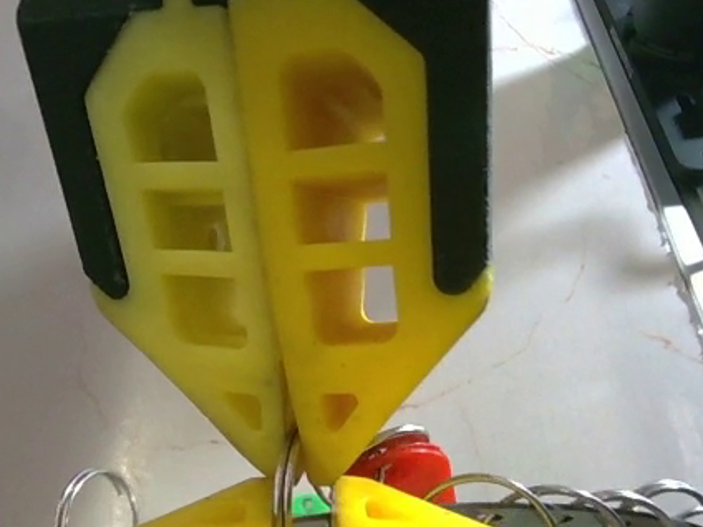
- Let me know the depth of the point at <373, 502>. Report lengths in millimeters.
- 82 millimeters from the camera.
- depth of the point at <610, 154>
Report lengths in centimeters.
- The depth is 32.7 centimeters.
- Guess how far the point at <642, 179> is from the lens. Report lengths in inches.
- Around 12.4 inches.
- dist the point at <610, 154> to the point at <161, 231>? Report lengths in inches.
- 11.5 inches
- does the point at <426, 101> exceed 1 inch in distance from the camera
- Yes
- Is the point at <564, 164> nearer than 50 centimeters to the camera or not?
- Yes
